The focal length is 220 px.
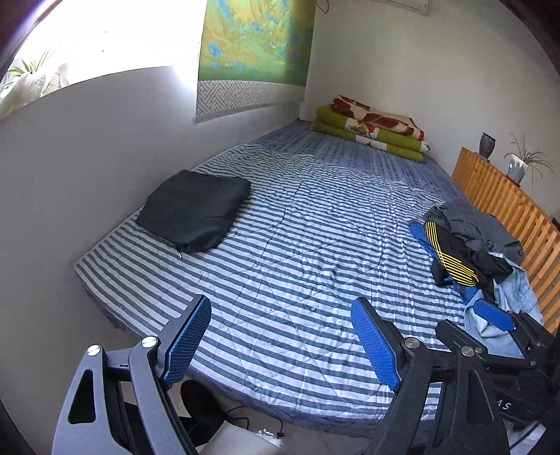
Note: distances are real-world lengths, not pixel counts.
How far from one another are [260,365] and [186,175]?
0.627 metres

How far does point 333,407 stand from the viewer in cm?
24.2

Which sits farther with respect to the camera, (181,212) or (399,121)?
(399,121)

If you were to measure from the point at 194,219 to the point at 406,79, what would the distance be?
215.4 cm

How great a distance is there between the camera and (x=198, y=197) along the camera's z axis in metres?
0.608

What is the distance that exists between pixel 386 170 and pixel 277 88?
35.14 inches

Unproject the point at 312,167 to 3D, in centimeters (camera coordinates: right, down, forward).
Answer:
(13.9, -31.4, 92.1)

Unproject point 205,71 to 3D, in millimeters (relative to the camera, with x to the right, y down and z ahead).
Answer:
(-284, -632, 606)

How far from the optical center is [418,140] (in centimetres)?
128.6

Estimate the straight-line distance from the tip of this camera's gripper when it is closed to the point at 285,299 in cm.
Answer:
27.9

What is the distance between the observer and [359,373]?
0.286 meters

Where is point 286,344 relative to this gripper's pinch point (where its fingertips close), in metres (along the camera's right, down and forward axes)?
(0.009, 0.141, 0.196)

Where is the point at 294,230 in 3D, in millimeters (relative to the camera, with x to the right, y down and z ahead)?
(35, -19, 560)

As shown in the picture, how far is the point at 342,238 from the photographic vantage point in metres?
0.553

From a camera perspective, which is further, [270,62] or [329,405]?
[270,62]

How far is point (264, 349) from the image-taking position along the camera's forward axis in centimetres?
31.7

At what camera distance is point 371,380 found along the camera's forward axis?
275 millimetres

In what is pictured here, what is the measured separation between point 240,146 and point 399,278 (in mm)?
981

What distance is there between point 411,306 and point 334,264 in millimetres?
205

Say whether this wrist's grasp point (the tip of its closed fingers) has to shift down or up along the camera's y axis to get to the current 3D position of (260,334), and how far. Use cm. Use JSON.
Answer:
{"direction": "down", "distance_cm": 12.7}

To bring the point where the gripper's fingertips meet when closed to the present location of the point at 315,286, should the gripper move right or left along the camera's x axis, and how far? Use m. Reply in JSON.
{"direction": "right", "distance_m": 0.071}

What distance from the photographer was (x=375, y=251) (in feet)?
1.707

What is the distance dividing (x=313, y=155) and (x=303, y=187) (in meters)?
0.390

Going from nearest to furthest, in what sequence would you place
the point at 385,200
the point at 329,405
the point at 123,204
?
1. the point at 329,405
2. the point at 123,204
3. the point at 385,200

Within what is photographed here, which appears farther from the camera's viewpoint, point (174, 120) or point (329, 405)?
point (174, 120)

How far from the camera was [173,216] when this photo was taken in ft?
1.814

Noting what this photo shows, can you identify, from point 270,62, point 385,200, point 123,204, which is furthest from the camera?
point 270,62
